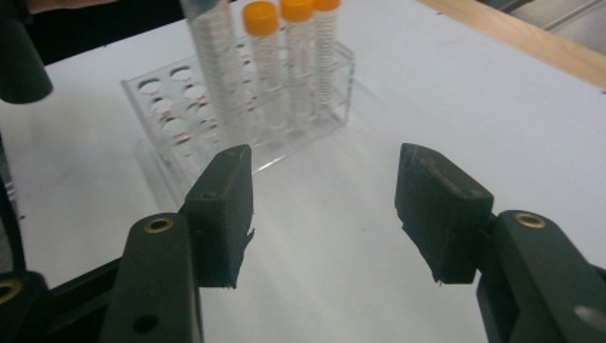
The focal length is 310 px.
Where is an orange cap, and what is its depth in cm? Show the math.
Location: (262, 17)
Edge pixels: (243, 19), (277, 19)
Size in the image = 277 − 243 = 34 px
True size ≈ 1.9 cm
Depth = focal length × true size / size in the image = 310 × 1.9 / 34 = 17.3 cm
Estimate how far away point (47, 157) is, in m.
0.28
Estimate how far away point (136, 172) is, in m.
0.26
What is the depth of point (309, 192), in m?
0.24
